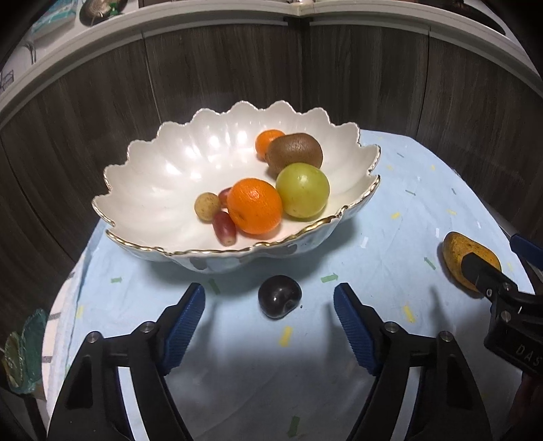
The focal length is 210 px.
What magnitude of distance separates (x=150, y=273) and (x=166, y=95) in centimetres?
40.6

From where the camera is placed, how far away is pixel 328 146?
236mm

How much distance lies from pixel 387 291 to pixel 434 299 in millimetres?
48

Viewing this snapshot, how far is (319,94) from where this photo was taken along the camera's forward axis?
1.697 ft

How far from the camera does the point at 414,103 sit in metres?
0.316

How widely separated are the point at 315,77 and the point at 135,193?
0.583 m

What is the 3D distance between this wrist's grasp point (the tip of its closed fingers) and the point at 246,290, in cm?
2.9

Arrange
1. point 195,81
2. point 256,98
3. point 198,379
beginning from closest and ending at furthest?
point 198,379, point 195,81, point 256,98

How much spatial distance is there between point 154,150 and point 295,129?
0.195 meters

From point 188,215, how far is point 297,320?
145 millimetres

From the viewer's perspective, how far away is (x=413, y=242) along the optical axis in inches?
6.67

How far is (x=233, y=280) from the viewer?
0.158m

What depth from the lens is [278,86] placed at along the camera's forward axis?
50.6cm

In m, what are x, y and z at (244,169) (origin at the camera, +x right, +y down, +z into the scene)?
(-0.032, -0.079, 0.261)

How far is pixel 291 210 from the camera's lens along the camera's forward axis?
0.173 m

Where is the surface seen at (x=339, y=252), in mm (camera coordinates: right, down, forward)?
(60, 19, 171)

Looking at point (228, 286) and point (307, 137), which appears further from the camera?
point (307, 137)

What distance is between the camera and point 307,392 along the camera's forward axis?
3.85 inches

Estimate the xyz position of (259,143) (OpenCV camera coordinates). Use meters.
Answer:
(-0.013, -0.112, 0.253)

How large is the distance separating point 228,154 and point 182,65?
29.2 centimetres

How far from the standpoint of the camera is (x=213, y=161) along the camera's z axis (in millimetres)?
277

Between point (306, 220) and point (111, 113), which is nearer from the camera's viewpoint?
point (306, 220)

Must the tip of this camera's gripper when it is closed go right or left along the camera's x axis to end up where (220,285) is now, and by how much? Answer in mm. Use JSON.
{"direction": "left", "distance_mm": 38}

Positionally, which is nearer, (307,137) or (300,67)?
(307,137)

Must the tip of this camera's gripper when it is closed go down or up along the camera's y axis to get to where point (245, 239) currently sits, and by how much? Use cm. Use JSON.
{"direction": "up", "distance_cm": 2.7}

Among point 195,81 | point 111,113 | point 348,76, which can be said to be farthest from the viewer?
point 348,76

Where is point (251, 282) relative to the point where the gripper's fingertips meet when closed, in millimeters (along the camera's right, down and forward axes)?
(-13, 5, 26)
